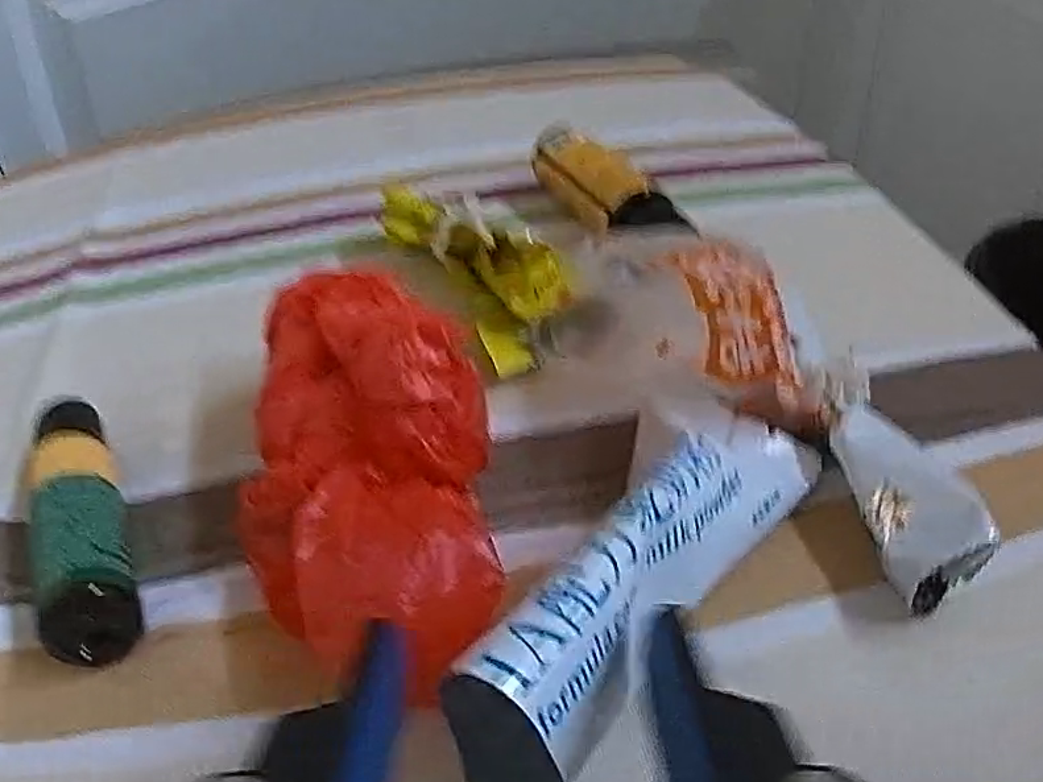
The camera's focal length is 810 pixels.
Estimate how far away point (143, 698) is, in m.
0.142
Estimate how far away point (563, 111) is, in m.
0.328
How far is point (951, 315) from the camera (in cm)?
22.1
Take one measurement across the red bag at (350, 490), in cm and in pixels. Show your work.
True span ≈ 4.6 cm
Edges: (239, 501), (473, 478)
Apparent span = √((473 − 239)² + (501 − 478)²) = 235 px
